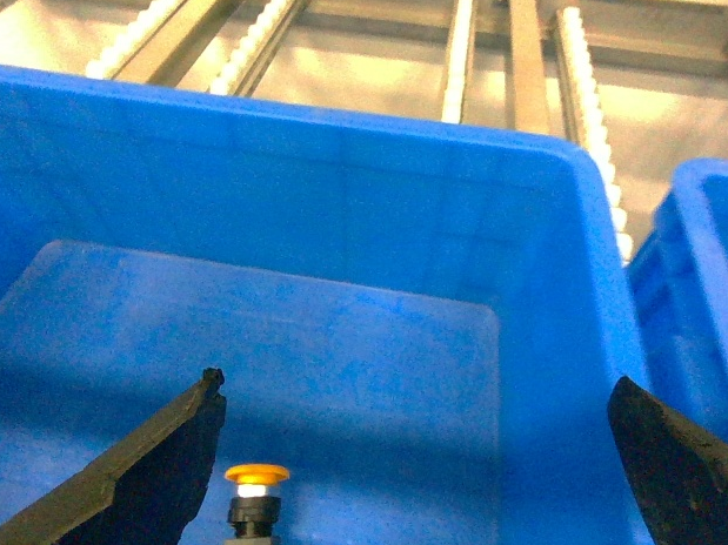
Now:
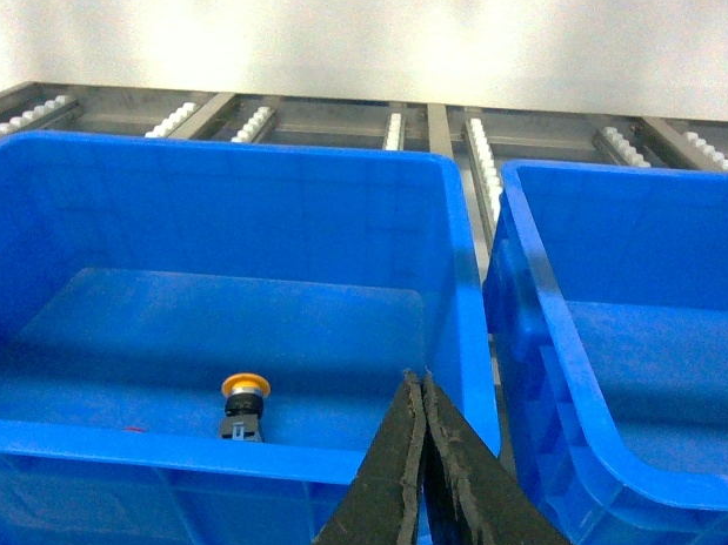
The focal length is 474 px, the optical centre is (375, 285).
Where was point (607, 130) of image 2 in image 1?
out of view
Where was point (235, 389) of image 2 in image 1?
[242, 485]
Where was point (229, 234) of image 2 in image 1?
[237, 221]
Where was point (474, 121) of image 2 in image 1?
[570, 12]
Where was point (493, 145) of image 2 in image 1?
[592, 48]
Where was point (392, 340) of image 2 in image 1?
[456, 388]
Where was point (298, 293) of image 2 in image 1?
[330, 299]
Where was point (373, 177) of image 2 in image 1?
[457, 169]
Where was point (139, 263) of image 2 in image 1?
[120, 242]
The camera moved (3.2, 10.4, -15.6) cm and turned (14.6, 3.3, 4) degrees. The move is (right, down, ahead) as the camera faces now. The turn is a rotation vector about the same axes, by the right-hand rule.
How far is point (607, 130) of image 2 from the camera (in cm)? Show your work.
In image 1: out of view, so can't triangulate
Depth by eye ≈ 103.8 cm
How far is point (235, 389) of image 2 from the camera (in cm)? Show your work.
In image 1: (242, 485)
Lens distortion: small
Without the rotation = (242, 485) rotated by (-14.6, -3.3, -4) degrees = (209, 667)
Parallax in y = 667 − 389 = 278 px
Pixels from centre = 667 − 285 = 382 px
Depth = (focal length × move down − pixels from centre × move ahead) ÷ parallax = (474 × 10.4 − 382 × (-15.6)) ÷ 278 = (4929.6 − (-5959.2)) ÷ 278 = 10888.8 ÷ 278 = 39.2 cm
